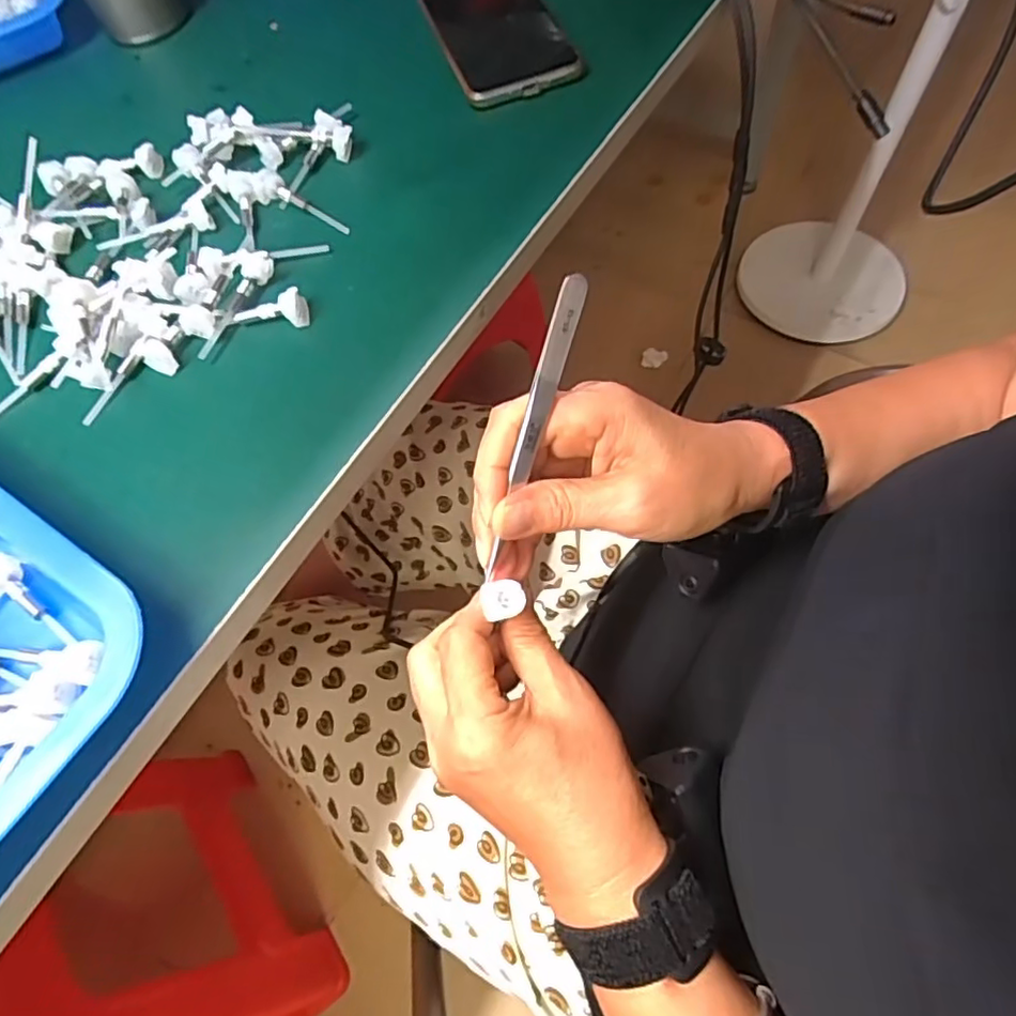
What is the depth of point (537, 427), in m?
0.251
